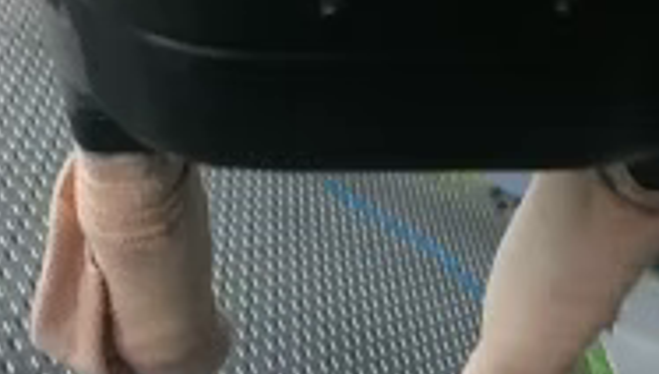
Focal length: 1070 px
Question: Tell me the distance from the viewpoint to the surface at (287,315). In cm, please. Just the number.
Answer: 72.9

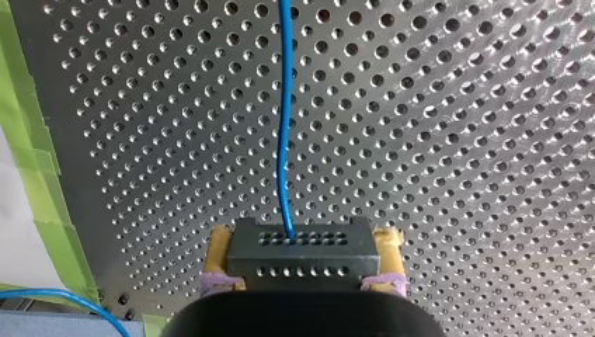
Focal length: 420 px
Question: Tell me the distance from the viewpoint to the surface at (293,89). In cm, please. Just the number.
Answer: 30.4

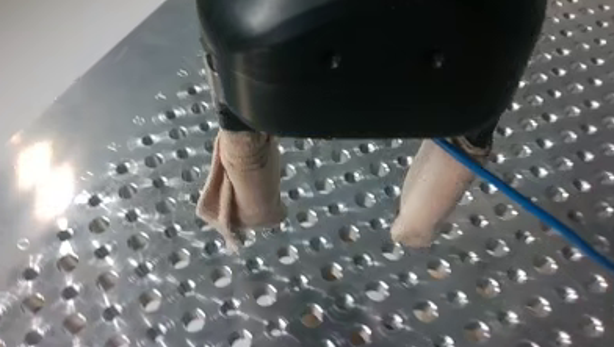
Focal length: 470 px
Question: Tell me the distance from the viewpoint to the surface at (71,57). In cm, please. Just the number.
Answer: 28.1

